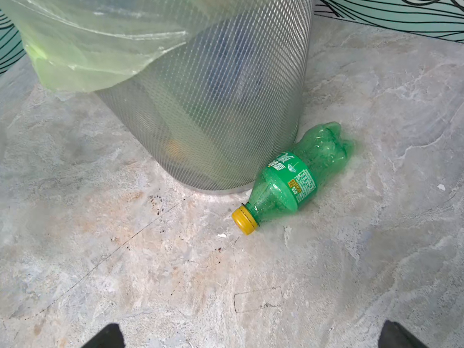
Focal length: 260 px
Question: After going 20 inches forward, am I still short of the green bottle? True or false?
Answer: false

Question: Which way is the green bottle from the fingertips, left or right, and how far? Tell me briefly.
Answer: About 1.8 inches right.

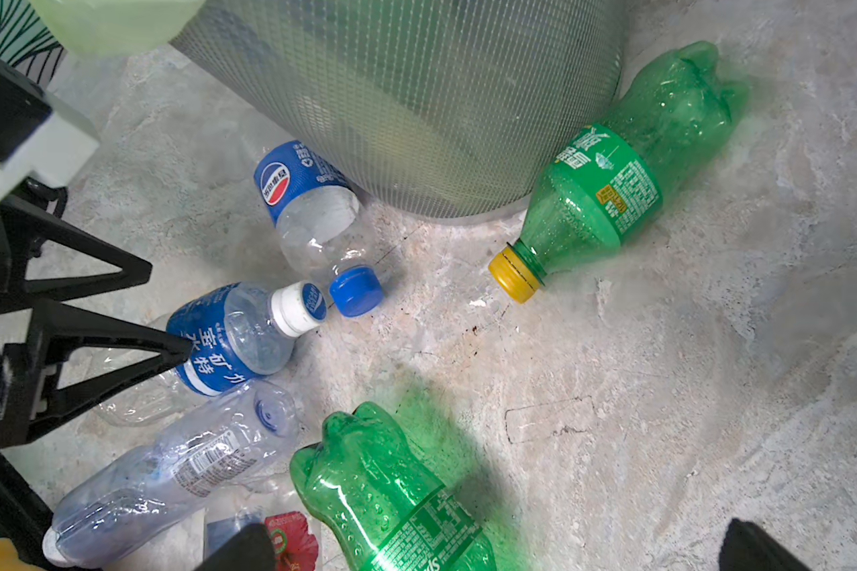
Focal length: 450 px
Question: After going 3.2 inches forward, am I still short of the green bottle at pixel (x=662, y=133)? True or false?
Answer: true

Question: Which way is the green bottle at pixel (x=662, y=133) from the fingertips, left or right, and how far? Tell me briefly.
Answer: About 3.8 inches right.

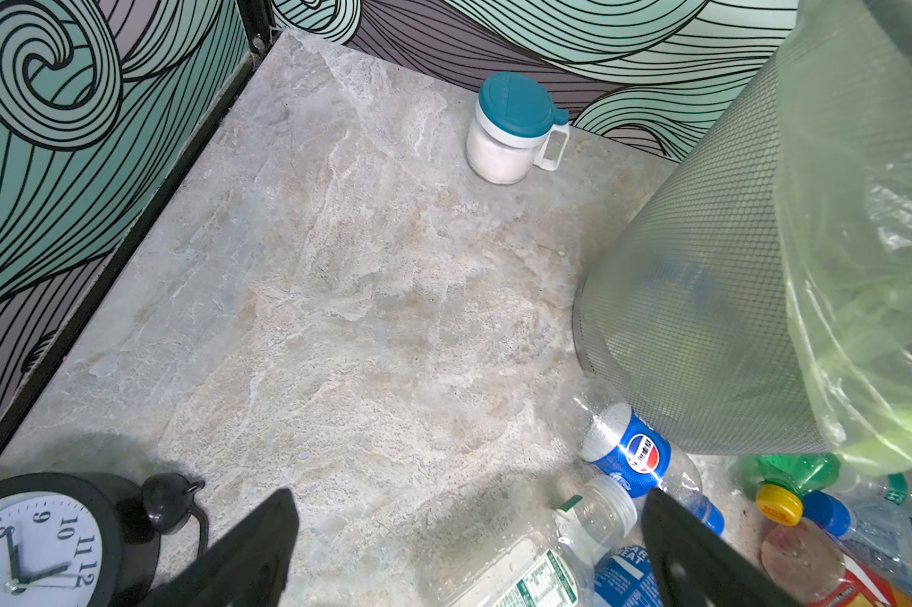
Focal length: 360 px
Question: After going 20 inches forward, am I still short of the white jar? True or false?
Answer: false

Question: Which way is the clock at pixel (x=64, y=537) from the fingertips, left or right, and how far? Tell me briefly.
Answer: About 9.1 inches left.

